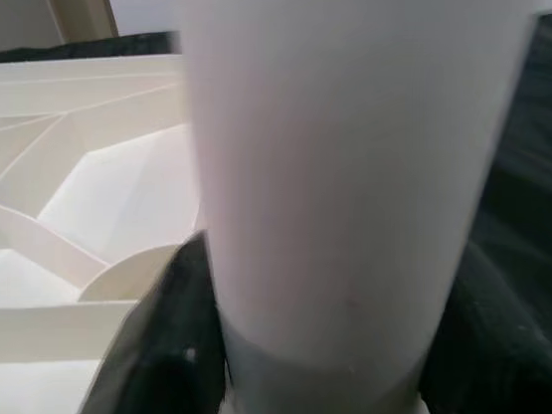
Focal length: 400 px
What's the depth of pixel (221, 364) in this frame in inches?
2.6 inches
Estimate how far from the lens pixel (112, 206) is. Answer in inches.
9.7 inches
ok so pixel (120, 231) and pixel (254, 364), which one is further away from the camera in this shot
Pixel (120, 231)
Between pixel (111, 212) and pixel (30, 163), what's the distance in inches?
2.6 inches
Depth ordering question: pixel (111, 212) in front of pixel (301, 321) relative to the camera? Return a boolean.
False
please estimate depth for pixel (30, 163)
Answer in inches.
10.0 inches
